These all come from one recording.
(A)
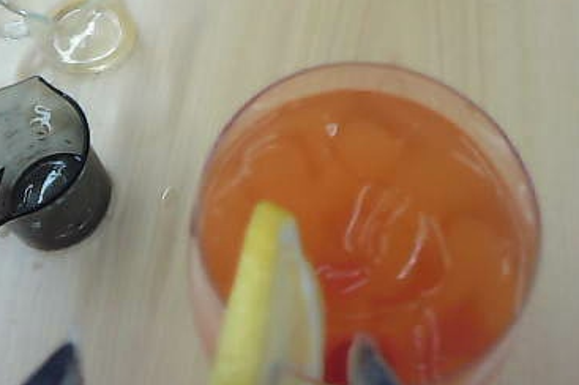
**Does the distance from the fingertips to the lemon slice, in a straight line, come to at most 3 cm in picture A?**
yes

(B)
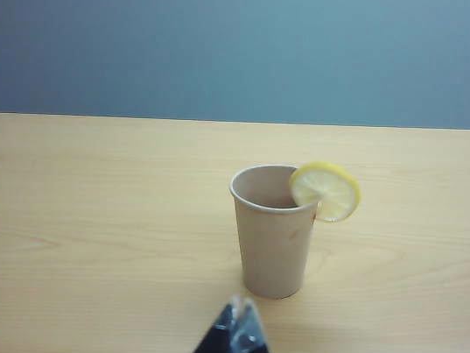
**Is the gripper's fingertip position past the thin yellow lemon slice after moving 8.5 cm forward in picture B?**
no

